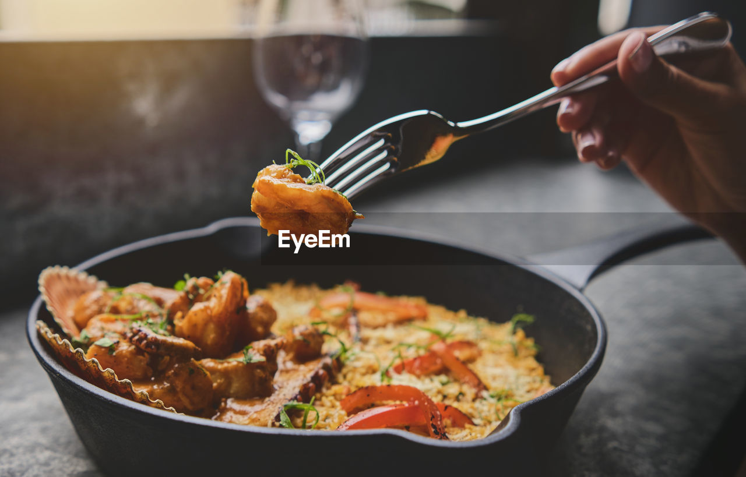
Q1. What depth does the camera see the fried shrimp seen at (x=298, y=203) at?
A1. about 33.4 cm

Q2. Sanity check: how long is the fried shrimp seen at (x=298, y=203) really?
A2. about 4.5 cm

